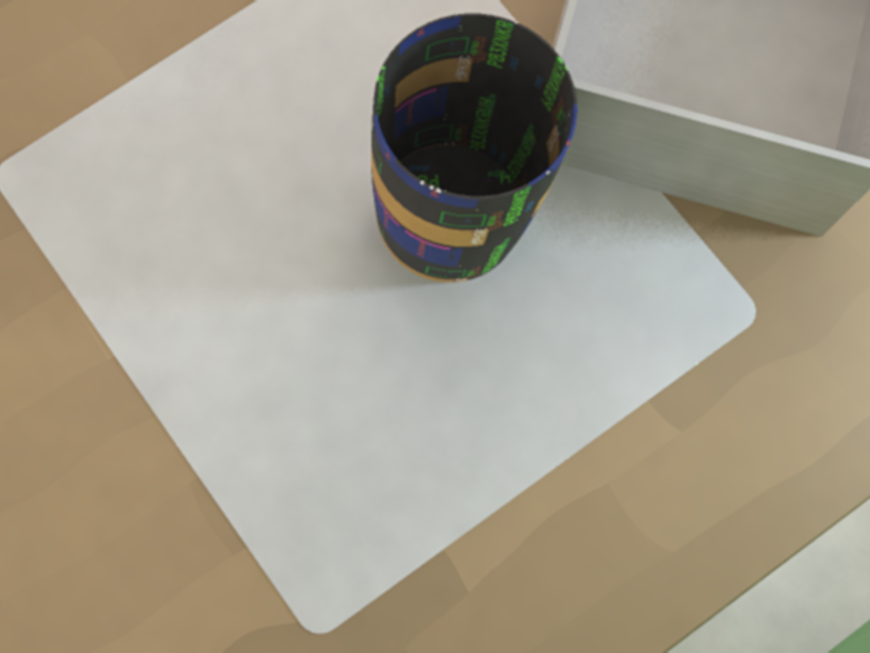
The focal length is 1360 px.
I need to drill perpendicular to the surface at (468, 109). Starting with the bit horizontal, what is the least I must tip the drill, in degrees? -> 4°
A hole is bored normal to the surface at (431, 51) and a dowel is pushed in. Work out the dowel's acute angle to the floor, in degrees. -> 1°
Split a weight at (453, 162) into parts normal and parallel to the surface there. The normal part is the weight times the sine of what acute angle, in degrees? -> 90°
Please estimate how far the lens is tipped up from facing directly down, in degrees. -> 17°
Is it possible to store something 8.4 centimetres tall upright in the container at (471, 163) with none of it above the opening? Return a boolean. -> true
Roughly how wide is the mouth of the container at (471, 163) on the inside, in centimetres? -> 12.4 centimetres
